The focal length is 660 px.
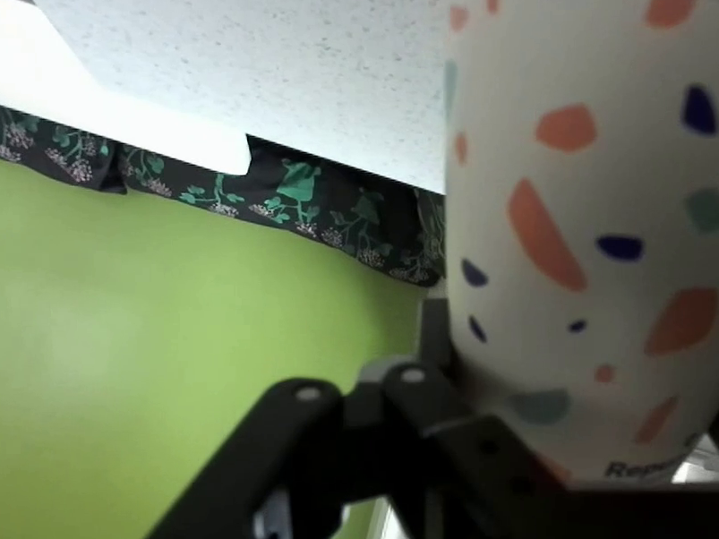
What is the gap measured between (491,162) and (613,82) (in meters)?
0.024

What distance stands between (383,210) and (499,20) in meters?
2.124

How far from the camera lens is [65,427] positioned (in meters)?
2.112

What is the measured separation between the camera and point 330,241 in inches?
84.85

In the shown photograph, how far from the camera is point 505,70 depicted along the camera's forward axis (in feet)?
0.286

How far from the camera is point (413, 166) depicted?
1.465 feet

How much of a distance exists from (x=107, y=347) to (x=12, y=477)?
0.454 metres

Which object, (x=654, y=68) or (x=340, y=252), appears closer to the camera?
(x=654, y=68)

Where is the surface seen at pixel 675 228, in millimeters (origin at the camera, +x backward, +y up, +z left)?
(-87, 6, -44)

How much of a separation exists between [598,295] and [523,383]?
29 millimetres

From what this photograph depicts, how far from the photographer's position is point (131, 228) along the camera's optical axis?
2.141 m

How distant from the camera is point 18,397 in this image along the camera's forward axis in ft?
6.876

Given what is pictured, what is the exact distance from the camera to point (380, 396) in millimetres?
123

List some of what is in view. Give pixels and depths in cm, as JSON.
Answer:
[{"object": "cup", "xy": [615, 206], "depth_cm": 8.8}]

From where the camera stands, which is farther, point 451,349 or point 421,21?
point 421,21

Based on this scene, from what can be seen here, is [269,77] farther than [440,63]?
Yes

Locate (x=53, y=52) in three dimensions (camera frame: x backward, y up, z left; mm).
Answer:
(-1063, 331, 461)

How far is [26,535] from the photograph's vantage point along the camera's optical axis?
209.6cm
